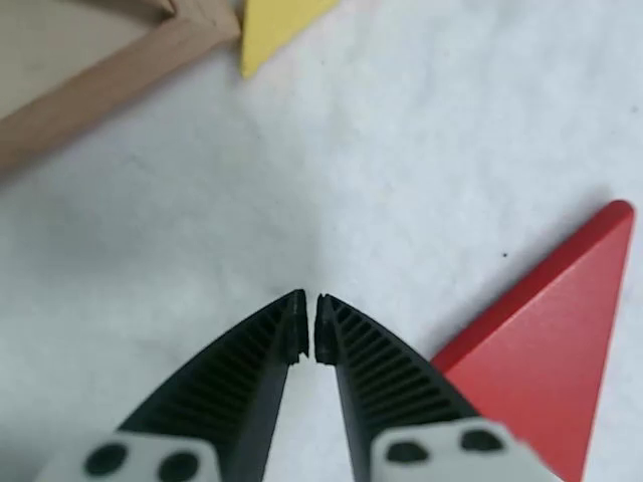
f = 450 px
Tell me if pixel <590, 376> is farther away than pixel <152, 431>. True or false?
true

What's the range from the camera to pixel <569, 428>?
13.9 centimeters

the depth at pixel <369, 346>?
10.2 centimeters

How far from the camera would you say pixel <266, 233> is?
12.5 centimeters

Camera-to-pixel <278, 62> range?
11.0 centimeters

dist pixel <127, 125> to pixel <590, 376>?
14.6 centimeters

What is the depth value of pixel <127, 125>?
11.5 centimeters

